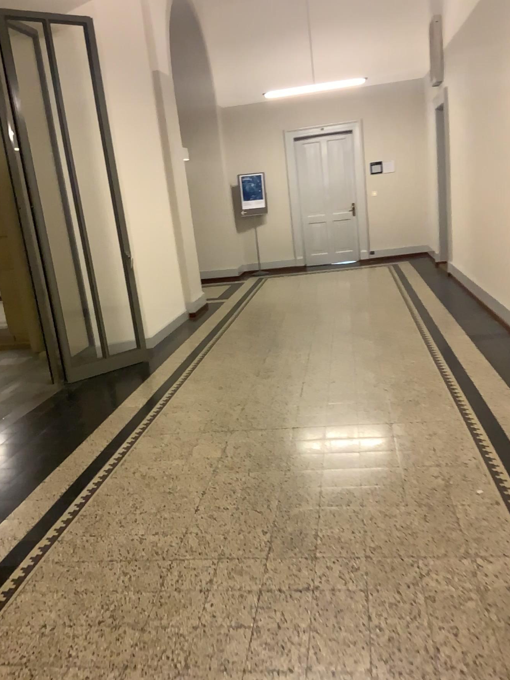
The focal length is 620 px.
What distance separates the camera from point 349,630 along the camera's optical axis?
2074mm

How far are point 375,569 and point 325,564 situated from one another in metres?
0.19

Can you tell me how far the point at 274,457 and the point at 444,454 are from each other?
0.92m

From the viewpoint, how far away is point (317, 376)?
4.78 metres

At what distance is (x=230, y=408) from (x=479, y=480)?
1842mm

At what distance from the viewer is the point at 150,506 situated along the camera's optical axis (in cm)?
307

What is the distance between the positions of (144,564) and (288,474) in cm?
95

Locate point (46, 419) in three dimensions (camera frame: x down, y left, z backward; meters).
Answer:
(0.59, 1.54, -4.51)

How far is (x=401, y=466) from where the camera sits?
3.20 metres

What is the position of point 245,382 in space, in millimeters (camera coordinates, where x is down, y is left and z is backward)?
(335, 75, -4810)

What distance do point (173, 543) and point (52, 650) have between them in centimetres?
69

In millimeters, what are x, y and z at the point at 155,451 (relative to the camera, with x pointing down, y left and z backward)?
(681, 601, -3729)

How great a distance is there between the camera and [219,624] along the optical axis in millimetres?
2176

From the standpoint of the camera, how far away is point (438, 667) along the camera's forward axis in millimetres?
1879

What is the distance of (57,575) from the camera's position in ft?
8.49

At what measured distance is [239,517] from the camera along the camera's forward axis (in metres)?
2.86

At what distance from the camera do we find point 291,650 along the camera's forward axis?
201 cm

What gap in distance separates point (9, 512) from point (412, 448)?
2177 millimetres
